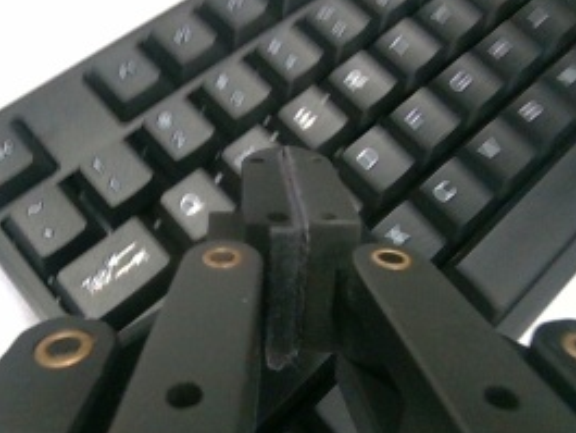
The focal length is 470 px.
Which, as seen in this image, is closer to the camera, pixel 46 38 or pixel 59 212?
pixel 59 212

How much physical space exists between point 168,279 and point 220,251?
31 millimetres

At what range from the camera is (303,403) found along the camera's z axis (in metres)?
0.10

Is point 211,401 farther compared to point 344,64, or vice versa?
point 344,64

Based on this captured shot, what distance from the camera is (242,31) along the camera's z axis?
0.432ft

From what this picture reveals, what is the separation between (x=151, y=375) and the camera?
54 millimetres

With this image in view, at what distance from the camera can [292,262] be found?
85 millimetres

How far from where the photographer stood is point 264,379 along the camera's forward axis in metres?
0.10

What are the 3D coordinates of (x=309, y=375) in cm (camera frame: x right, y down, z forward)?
(0.4, 3.3, 9.7)

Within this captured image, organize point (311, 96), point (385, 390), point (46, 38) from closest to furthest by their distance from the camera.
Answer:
point (385, 390) < point (311, 96) < point (46, 38)

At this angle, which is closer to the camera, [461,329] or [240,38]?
[461,329]

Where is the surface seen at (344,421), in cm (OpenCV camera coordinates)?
(1.2, 4.2, 9.8)

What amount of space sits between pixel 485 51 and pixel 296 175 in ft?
0.26

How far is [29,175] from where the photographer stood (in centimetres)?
10.8

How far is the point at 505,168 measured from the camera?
12.7 centimetres

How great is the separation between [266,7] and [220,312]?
0.329ft

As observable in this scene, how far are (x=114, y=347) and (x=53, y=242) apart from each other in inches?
1.96

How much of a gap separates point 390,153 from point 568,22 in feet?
0.25

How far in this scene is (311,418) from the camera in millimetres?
98

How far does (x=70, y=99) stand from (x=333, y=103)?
0.226 feet

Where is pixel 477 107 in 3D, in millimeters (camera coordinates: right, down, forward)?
(50, -29, 132)

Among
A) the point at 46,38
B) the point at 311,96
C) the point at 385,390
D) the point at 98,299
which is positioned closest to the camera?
the point at 385,390

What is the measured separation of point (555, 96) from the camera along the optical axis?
0.455 ft
